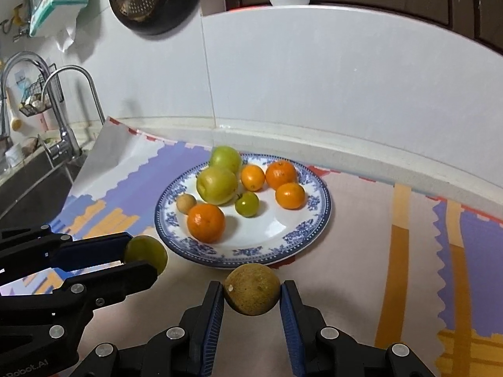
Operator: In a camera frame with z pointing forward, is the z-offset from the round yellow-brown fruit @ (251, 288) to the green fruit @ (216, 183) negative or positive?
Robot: positive
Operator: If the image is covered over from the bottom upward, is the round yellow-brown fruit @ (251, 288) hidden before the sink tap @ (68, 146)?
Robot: yes
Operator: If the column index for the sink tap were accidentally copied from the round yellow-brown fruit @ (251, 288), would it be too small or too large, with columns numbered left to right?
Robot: too large
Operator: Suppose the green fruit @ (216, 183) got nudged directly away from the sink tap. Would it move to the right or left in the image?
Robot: right
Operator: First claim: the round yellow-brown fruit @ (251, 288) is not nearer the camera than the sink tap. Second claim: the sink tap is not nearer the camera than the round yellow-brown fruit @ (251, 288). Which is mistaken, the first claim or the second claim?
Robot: the first claim
